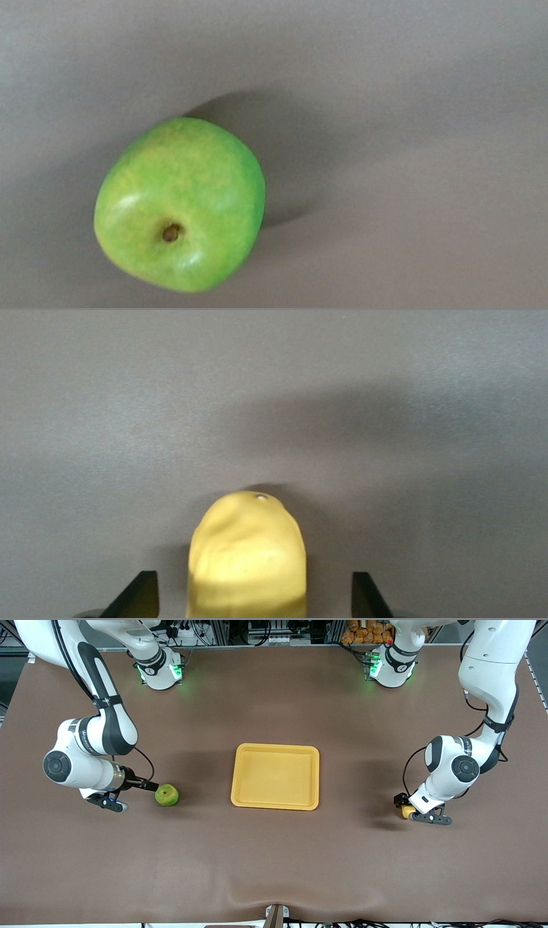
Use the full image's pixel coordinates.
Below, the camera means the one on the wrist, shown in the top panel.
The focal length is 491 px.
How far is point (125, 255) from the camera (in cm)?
22.0
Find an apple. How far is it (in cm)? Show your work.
Position in the image: (181, 220)
Endpoints: (144, 281), (221, 127)
Size in pixels = √((221 - 144)² + (281 - 127)²) = 172 px
True size ≈ 8.1 cm
Distance from the camera = focal length × true size / size in pixels = 491 × 8.1 / 172 = 23.1 cm
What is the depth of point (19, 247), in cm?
29.5
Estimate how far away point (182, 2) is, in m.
0.24
